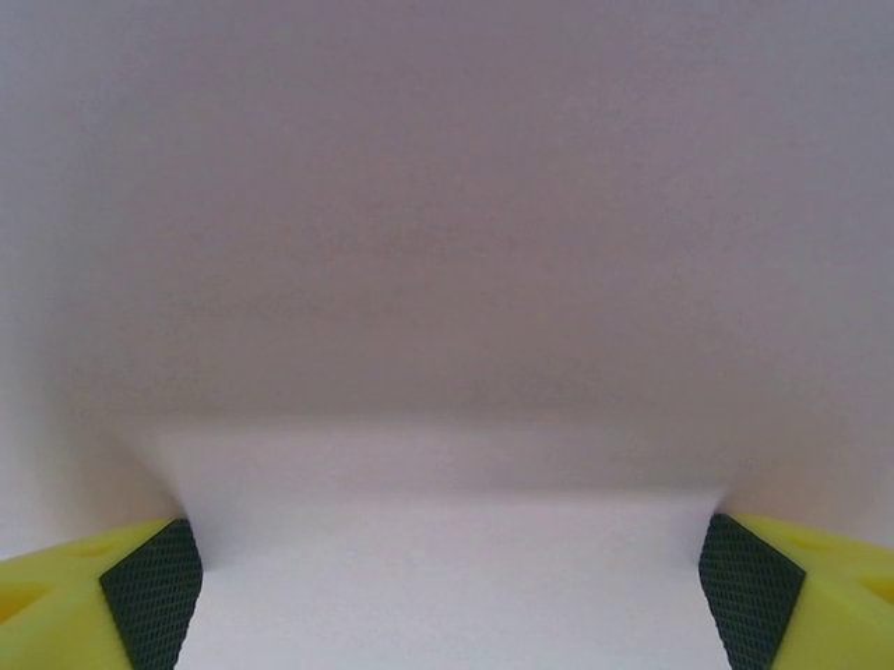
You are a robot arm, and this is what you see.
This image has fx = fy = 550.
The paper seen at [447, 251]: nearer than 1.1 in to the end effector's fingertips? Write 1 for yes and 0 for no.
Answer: 0
